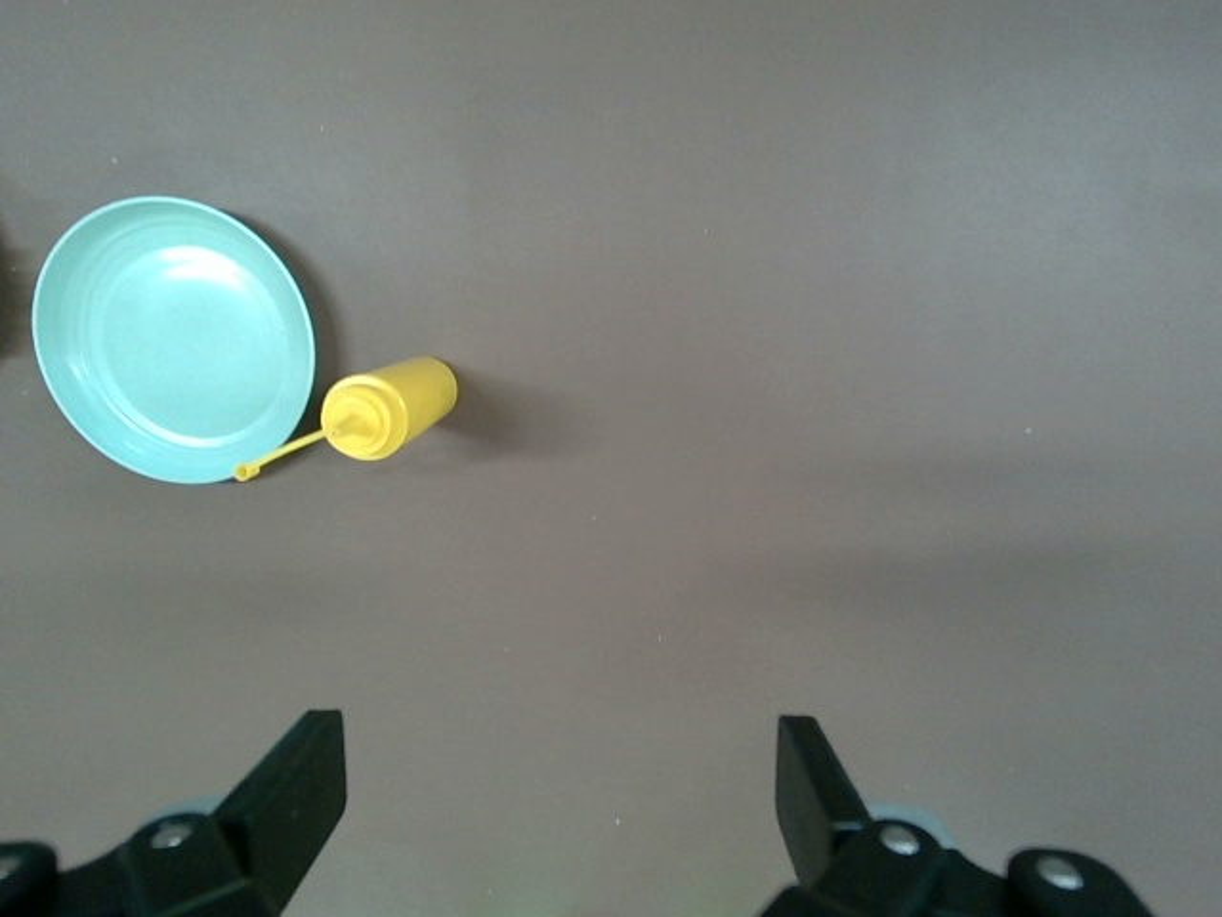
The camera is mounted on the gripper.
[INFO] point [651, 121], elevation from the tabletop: 0.0 centimeters.
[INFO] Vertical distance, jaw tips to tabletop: 38.9 centimeters.
